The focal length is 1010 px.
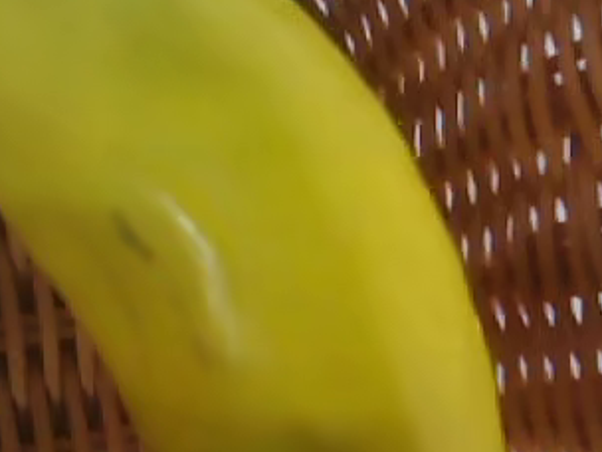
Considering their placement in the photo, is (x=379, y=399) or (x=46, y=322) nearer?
(x=379, y=399)

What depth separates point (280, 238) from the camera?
88 mm

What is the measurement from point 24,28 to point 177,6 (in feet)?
0.04

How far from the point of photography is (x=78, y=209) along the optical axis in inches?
3.55

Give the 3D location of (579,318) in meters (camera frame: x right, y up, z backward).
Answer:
(0.039, -0.013, -0.141)

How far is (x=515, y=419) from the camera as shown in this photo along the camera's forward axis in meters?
0.16

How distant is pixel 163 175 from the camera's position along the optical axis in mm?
87

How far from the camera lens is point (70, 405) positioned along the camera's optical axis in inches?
6.32

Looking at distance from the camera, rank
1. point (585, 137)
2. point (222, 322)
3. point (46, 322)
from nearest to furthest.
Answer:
point (222, 322)
point (585, 137)
point (46, 322)

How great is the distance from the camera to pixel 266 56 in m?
0.09

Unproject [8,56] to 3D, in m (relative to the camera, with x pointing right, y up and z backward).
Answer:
(-0.025, 0.015, -0.091)

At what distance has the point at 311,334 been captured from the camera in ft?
0.29

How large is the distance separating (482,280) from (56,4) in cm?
8.9

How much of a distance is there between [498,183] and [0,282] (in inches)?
3.08

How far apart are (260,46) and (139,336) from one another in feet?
0.09

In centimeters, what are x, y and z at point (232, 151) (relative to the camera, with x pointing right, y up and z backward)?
(-0.6, 0.6, -8.8)

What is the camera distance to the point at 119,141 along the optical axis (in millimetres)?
88

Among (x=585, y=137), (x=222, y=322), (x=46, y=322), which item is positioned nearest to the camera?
(x=222, y=322)

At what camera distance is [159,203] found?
87 millimetres

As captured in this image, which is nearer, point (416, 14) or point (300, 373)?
point (300, 373)

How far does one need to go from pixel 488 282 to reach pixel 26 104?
88mm

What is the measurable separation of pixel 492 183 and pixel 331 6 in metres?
0.05

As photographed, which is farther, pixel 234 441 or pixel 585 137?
pixel 585 137
